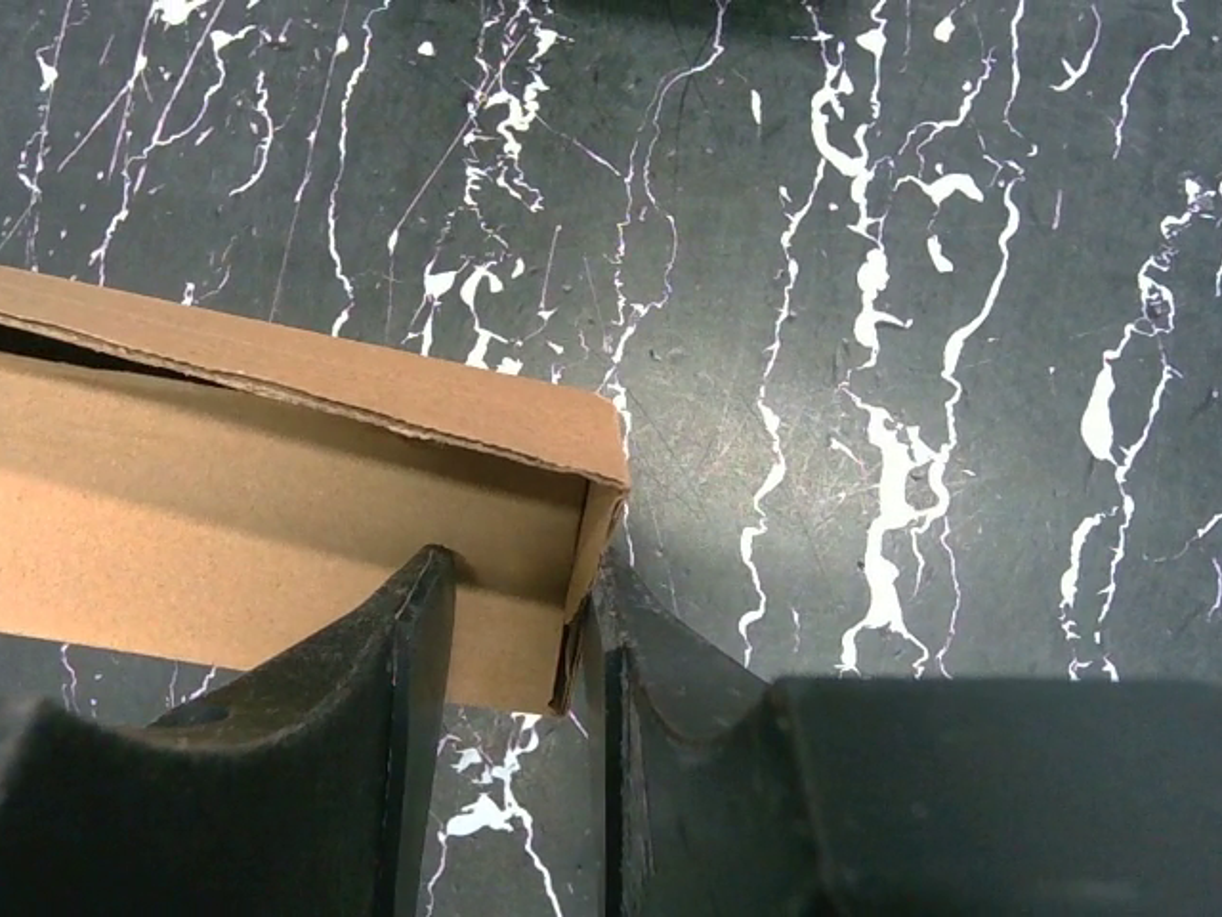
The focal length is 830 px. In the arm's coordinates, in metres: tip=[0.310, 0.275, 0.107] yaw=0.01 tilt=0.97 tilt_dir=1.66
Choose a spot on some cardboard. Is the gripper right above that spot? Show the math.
Cardboard: at (75, 463)
Going straight down, the gripper lands at: (517, 564)
Gap right in the image ≈ -0.079 m
Gap up in the image ≈ 0.019 m
Image right, in the arm's axes = (cos(yaw), sin(yaw)) = (cos(0.01), sin(0.01)) = (1.000, 0.010)
Image up, in the arm's axes = (-sin(yaw), cos(yaw)) = (-0.010, 1.000)
Move = gap right × image right + gap up × image up = -0.079 × (1.000, 0.010) + 0.019 × (-0.010, 1.000) = (-0.079, 0.018) m
Goal = tip + move = (0.310, 0.275) + (-0.079, 0.018) = (0.231, 0.293) m
Distance to move = √((-0.079)² + 0.018²) = 0.081 m
Lined up (within 0.02 m)? 0.081 ≥ 0.02, so no
